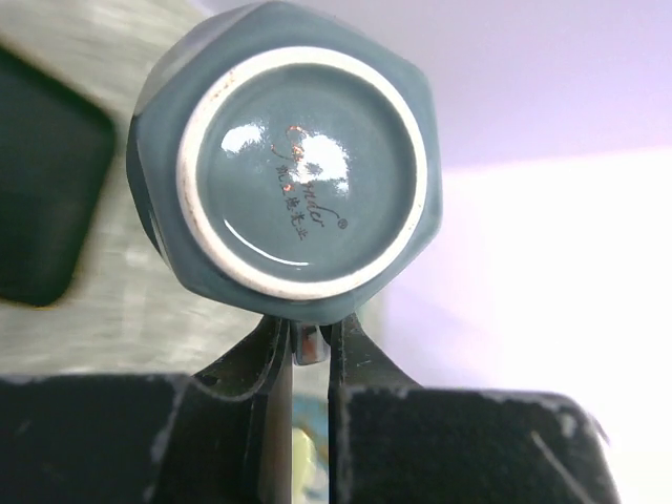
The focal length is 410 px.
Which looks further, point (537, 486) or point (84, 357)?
point (84, 357)

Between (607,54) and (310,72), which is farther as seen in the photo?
(607,54)

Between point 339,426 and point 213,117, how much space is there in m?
0.062

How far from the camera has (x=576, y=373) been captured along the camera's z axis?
2.496 ft

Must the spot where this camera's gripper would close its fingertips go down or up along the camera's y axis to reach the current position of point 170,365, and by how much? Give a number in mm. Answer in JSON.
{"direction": "down", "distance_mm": 103}

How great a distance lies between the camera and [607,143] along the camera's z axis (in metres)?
0.724

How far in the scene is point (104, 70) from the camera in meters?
0.378

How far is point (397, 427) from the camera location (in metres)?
0.032

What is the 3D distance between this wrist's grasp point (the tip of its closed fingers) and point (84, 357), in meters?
0.317

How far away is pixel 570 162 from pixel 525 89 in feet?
0.974

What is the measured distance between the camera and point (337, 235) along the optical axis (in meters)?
0.088

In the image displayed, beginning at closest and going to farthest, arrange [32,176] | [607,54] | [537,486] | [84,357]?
[537,486] < [32,176] < [84,357] < [607,54]

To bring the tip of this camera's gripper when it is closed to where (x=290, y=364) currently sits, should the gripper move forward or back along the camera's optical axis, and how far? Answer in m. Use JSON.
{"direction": "back", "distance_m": 0.065}

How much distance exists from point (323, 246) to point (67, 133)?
0.361 m

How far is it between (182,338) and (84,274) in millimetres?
131

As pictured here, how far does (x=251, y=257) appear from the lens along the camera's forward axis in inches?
3.19

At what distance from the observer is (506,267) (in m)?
0.841

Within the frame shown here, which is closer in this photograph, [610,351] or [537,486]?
[537,486]

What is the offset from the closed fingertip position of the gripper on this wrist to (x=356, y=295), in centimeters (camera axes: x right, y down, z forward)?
(1.1, -0.9, -5.8)

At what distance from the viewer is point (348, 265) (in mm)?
88

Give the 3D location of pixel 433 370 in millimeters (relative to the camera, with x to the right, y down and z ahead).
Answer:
(213, 250, 889)

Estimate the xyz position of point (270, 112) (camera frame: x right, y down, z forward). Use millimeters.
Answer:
(-13, -28, 81)

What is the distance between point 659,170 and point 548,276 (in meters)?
0.265

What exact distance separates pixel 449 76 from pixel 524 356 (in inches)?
21.68

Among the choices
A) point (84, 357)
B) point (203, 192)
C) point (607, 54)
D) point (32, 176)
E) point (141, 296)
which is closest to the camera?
point (203, 192)

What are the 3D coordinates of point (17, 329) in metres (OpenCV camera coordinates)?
(-0.251, 0.059, 0.322)

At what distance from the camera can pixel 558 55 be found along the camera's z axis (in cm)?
50.6
